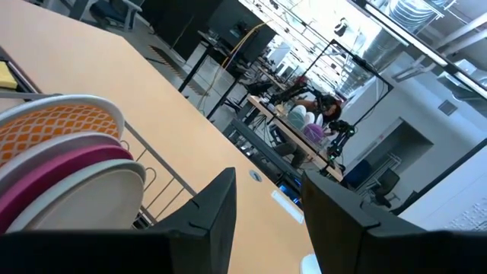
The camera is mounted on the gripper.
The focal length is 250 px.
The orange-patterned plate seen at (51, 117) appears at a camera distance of 303 mm.
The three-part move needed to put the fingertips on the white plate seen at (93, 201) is 200 mm to the left, 124 mm down and 159 mm forward.
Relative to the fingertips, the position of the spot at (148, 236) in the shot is lower.
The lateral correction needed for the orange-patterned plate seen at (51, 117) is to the left.
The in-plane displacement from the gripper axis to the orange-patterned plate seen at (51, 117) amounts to 254 mm to the left and 27 mm down.
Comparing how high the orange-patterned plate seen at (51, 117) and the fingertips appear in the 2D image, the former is higher.
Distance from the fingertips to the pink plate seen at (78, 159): 273 mm.
